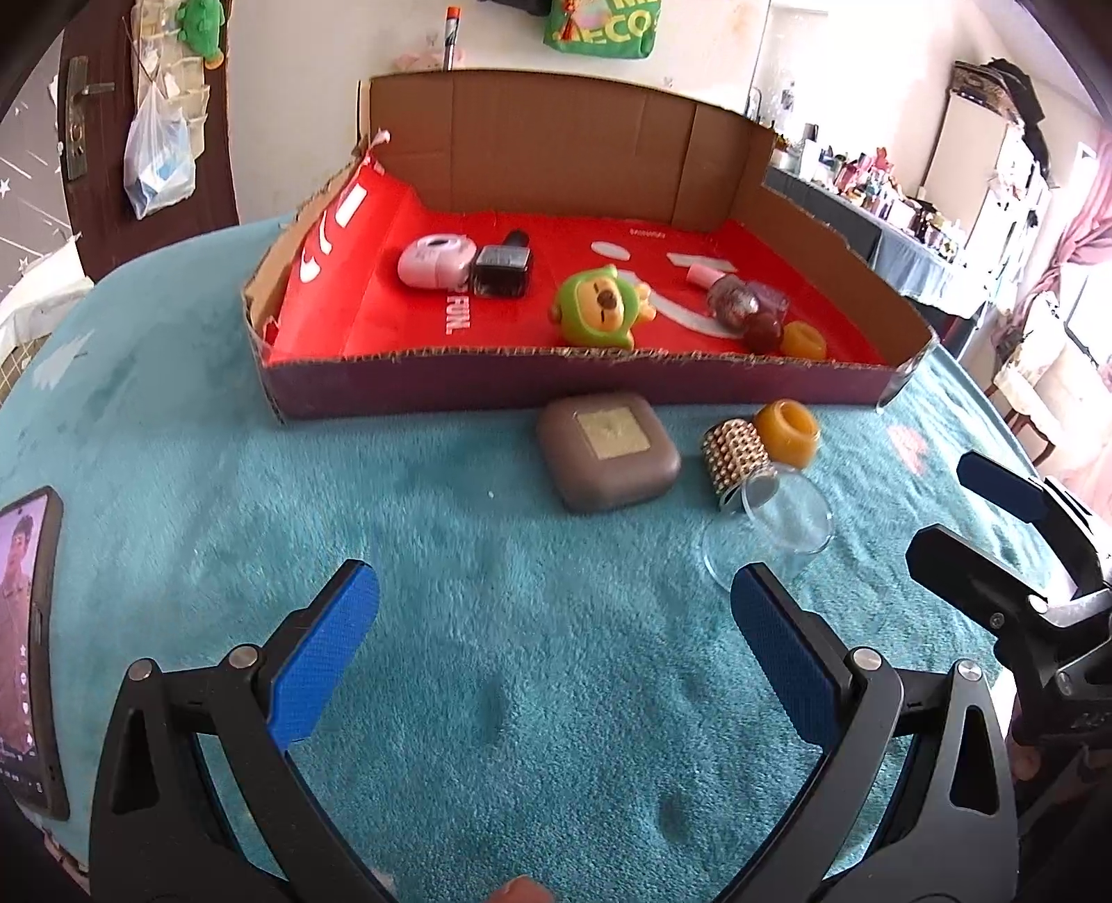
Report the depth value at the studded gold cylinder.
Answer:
The studded gold cylinder sits about 157 millimetres away.
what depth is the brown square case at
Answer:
About 154 millimetres.
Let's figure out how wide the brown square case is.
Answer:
The brown square case: about 48 millimetres.
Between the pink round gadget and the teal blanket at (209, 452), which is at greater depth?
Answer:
Looks like the pink round gadget.
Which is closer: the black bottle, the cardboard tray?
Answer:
The cardboard tray, I think.
